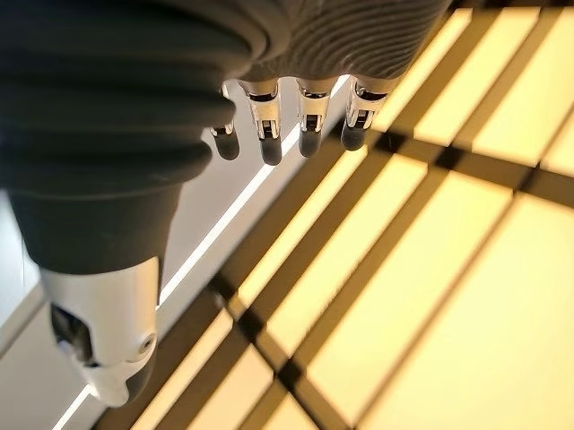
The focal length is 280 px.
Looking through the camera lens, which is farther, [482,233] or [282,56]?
[482,233]

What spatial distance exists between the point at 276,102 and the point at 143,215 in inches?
4.42

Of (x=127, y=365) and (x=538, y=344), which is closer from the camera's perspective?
(x=127, y=365)

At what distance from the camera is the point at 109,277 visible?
0.228 feet

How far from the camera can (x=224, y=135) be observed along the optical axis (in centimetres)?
16.4

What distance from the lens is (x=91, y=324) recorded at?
0.074m

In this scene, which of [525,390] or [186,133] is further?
[525,390]

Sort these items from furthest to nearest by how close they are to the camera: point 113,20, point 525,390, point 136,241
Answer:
point 525,390
point 136,241
point 113,20

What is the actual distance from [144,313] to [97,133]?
5.1 cm

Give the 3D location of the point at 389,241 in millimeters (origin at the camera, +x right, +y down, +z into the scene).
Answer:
(292, 32, 713)

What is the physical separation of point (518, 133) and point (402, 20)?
0.830 metres

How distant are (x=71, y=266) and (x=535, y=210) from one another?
80.8cm

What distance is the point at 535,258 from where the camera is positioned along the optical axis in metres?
0.563

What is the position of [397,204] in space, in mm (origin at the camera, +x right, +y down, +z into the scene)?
(326, -63, 744)

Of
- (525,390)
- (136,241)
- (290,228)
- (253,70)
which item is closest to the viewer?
(136,241)

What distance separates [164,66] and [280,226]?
79.7cm

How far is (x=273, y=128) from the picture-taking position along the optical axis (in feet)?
0.558

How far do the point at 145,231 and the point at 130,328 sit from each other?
0.099 feet

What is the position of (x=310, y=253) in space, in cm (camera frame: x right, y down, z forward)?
(10.4, 7.1, 79.0)

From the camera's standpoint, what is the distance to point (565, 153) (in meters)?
0.609

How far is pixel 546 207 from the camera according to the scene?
23.29 inches

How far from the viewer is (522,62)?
0.738 m

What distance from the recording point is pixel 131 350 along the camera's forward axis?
83mm
